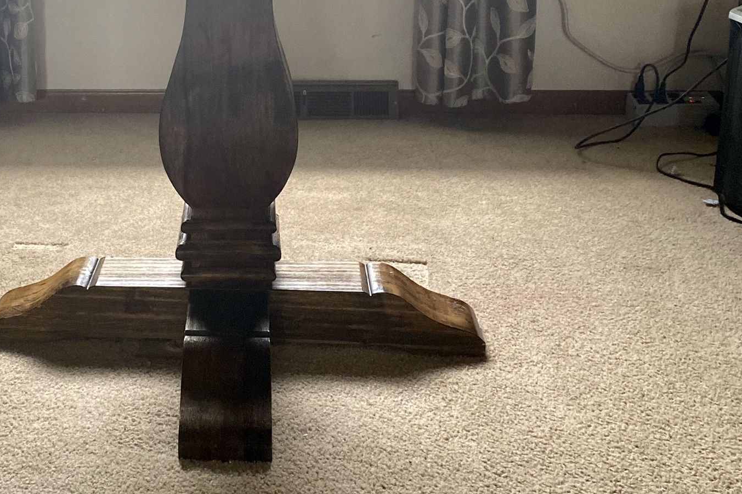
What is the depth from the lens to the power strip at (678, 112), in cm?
267.0
